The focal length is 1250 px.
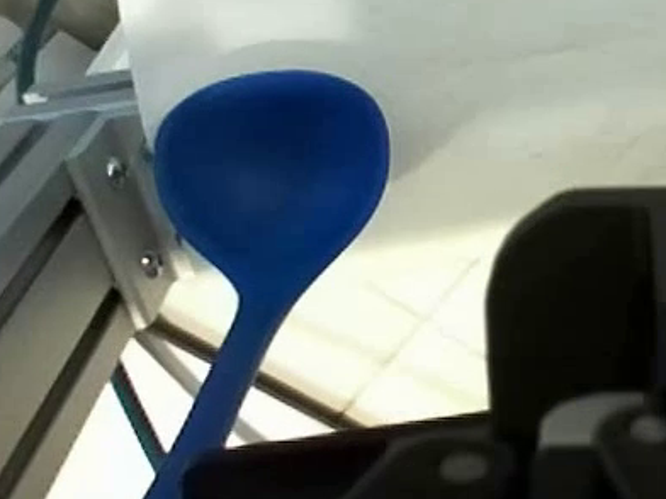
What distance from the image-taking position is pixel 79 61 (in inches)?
60.65

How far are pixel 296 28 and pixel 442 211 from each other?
0.290ft

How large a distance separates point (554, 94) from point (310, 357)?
20.5 centimetres

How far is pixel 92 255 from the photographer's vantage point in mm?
496

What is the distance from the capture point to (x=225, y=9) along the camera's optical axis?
493 millimetres

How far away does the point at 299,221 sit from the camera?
0.47 metres

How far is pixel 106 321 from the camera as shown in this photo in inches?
19.83

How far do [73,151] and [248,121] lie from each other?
2.49 inches

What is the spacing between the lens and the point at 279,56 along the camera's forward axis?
1.608ft

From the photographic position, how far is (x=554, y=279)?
0.15 m

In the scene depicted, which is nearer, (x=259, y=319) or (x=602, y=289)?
(x=602, y=289)

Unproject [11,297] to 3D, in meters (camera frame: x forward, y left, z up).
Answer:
(0.448, 0.102, -0.016)

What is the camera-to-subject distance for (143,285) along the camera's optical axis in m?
0.52

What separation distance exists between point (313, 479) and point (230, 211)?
19.6cm

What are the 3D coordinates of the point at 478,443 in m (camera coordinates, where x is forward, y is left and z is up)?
(0.121, -0.014, -0.019)

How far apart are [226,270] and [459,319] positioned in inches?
6.30

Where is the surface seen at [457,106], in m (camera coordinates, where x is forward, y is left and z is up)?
(0.477, -0.047, 0.055)

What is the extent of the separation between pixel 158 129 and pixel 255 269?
0.08 m

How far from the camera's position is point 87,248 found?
49.4 centimetres
